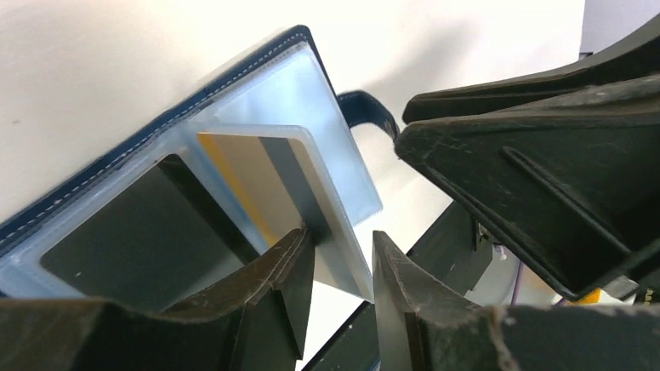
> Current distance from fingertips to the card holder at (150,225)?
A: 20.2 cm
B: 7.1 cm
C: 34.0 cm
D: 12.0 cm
B
